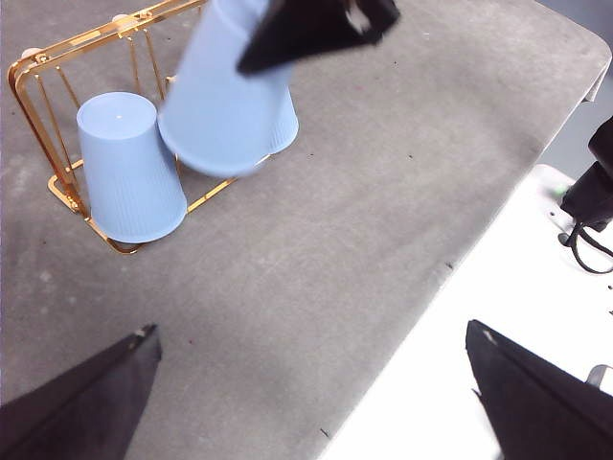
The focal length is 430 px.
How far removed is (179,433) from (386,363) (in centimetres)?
19.0

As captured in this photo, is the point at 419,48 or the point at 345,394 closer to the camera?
the point at 345,394

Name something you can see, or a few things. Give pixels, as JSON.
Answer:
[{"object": "rack", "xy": [38, 115]}]

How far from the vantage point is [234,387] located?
0.380m

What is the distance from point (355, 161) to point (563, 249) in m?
0.267

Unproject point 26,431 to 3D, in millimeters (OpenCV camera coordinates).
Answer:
(-49, 34, 74)

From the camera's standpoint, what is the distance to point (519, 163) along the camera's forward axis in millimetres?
588

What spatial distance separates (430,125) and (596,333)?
1.056 ft

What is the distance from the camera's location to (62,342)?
0.378 m

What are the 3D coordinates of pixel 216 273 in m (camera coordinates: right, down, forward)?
(-0.097, 0.043, 0.435)

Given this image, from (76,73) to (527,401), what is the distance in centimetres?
62.6

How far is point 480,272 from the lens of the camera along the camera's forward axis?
483mm

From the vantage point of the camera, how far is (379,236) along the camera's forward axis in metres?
0.489

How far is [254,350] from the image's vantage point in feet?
1.310

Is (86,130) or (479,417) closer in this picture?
(86,130)

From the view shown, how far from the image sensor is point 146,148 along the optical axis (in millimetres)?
332

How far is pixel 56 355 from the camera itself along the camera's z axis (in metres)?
0.372
